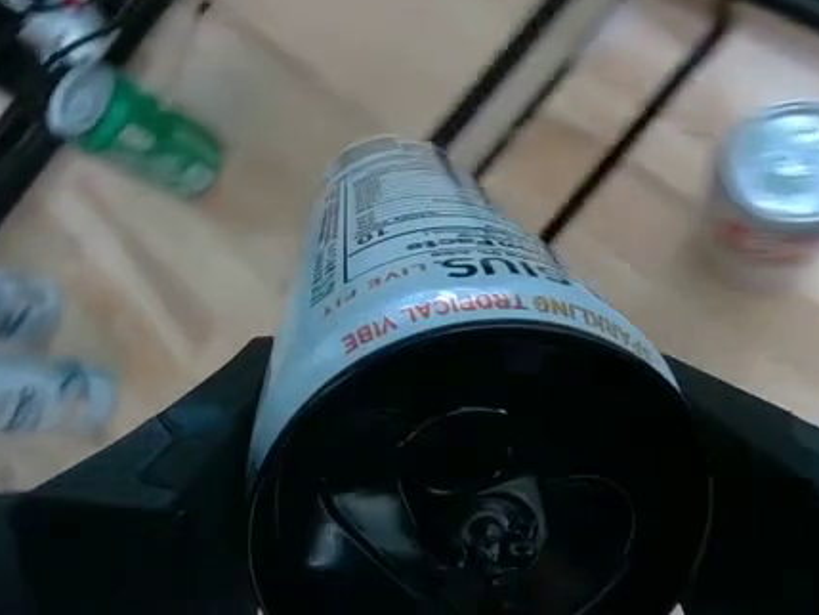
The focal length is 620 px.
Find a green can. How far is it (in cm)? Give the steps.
Location: (104, 115)
Edges: (118, 165), (154, 98)
Size in the image = √((154 − 118)² + (165 − 98)²) = 76 px
Physical size ≈ 5.5 cm
Depth = focal length × physical size ÷ size in the image = 620 × 5.5 ÷ 76 = 44.9 cm
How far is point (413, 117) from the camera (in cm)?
29.4
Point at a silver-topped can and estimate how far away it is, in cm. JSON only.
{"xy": [795, 167], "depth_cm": 25.1}
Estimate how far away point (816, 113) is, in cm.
25.4
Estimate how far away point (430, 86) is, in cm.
29.5
